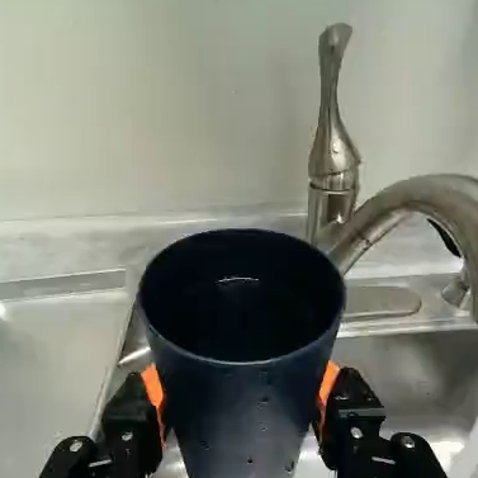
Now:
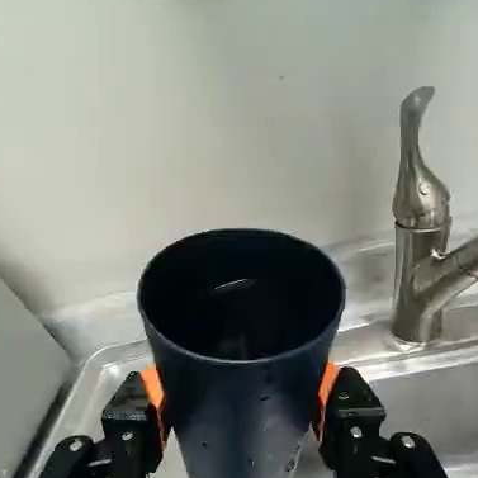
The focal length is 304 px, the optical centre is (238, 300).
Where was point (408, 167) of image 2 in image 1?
[326, 123]
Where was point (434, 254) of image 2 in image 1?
[338, 218]
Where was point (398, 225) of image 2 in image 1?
[312, 185]
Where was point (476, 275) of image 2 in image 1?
[368, 240]
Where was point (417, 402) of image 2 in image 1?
hidden
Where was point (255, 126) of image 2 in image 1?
[183, 48]
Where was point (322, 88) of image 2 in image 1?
[259, 22]
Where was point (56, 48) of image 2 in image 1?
out of view
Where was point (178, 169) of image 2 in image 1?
[89, 80]
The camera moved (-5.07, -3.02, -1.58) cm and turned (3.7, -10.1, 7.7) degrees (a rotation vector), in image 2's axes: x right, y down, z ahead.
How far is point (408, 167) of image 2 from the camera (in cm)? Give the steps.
Match in image 1: (326, 123)
Lens distortion: small
Corrected for the turn = (326, 123) rotated by (-3.7, 10.1, -7.7) degrees = (358, 125)
Shift in x = 358 - 408 = -50 px
Pixels from centre = 358 - 238 = 120 px
Depth = (focal length · move right - pixels from centre · move ahead) / shift = (304 · (-5.07) - 120 · (-1.58)) / (-50) = (-1541.28 - (-189.6)) / (-50) = -1351.68 / (-50) = 27.0 cm
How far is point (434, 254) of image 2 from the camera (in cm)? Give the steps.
Match in image 1: (338, 218)
Lens distortion: small
Corrected for the turn = (338, 218) rotated by (-3.7, 10.1, -7.7) degrees = (387, 216)
Shift in x = 387 - 434 = -47 px
Pixels from centre = 387 - 238 = 149 px
Depth = (focal length · move right - pixels from centre · move ahead) / shift = (304 · (-5.07) - 149 · (-1.58)) / (-47) = (-1541.28 - (-235.42)) / (-47) = -1305.86 / (-47) = 27.8 cm
